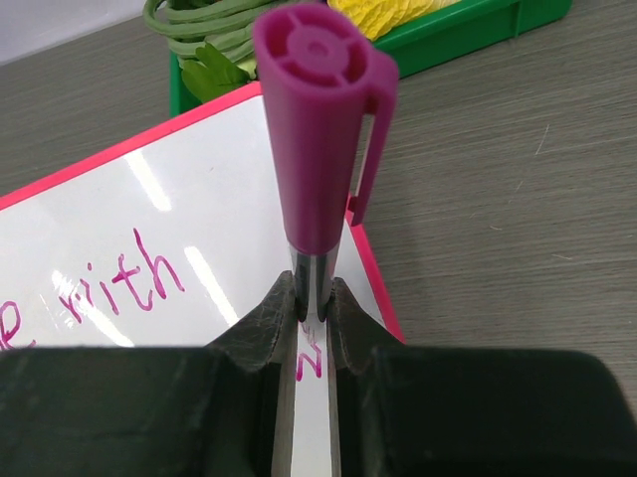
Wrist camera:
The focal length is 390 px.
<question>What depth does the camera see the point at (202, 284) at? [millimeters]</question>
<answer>191mm</answer>
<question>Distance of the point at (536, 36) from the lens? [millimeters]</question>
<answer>329mm</answer>
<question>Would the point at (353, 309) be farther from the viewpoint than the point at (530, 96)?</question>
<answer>no</answer>
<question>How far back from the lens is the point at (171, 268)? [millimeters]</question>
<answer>191mm</answer>
